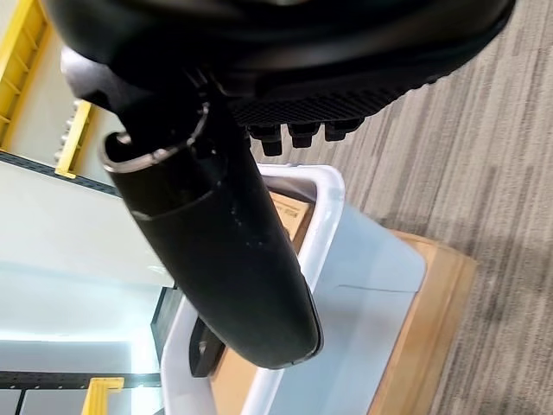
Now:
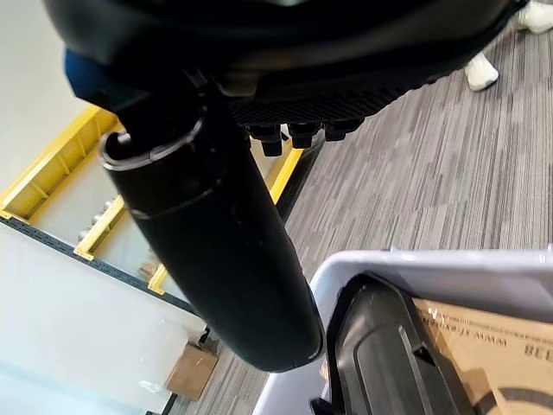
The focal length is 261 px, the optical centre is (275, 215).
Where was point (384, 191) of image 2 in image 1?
hidden
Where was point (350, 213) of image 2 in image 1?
hidden
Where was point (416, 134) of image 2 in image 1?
hidden
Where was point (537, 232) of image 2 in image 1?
[412, 130]
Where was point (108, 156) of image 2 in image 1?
on the gripper
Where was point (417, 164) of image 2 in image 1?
hidden
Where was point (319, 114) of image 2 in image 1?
on the gripper
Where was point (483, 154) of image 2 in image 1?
hidden
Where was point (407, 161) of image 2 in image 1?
hidden
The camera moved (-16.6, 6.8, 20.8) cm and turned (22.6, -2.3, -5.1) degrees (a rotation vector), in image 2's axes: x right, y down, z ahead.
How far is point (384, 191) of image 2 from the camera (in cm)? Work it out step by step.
Same point in image 1: hidden, so can't triangulate
Depth by eye: about 122.2 cm
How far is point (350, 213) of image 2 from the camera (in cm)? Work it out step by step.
Same point in image 1: hidden, so can't triangulate
Depth by eye: about 135.3 cm
